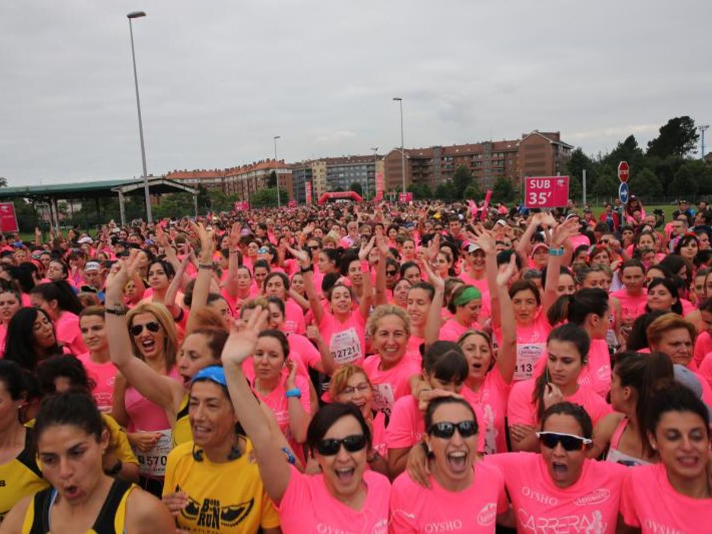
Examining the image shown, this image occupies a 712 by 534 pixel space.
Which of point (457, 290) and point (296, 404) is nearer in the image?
point (296, 404)

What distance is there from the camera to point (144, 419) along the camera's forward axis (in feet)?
11.6

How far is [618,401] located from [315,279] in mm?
5487

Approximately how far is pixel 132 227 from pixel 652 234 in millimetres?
22662

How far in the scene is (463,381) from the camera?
337 centimetres

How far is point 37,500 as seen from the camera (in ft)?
8.08

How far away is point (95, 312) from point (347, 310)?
2436 mm

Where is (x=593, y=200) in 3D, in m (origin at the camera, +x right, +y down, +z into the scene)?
(25.03, -6.98, 54.18)

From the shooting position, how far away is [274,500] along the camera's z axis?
2.60 m

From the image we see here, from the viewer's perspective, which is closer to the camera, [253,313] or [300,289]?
[253,313]

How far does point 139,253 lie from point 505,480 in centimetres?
287

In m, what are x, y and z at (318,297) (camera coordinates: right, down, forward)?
(-0.43, 0.35, 5.90)

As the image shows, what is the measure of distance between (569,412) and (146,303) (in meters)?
2.97

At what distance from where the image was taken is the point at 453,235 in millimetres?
13546

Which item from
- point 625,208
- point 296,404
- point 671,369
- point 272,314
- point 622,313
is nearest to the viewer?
point 671,369

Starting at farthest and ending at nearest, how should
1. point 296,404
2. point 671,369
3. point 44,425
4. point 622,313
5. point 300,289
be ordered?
point 300,289 > point 622,313 > point 296,404 > point 671,369 > point 44,425

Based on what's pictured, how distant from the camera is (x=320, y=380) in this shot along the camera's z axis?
528 cm

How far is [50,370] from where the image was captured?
346 cm

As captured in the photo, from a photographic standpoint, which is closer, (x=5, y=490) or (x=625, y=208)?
(x=5, y=490)

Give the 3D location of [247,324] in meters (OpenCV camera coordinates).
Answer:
(-0.55, 0.29, 2.61)

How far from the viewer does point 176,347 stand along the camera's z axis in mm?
3845

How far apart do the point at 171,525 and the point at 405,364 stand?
2.23m

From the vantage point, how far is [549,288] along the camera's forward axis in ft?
16.8
